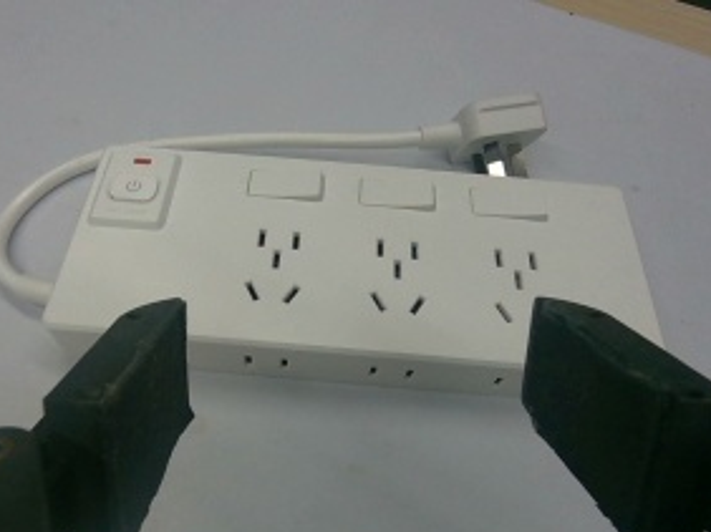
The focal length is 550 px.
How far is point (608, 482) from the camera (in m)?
0.078
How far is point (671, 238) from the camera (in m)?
0.238
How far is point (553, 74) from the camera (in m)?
0.292
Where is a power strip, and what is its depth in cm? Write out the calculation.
Pixel: (361, 273)
Edge pixels: (70, 248), (650, 299)
Span in the image = √((650 - 70)² + (299 - 248)²) = 582 px
True span ≈ 20.8 cm
Distance from the camera = focal length · true span / span in the image = 550 · 20.8 / 582 = 19.7 cm
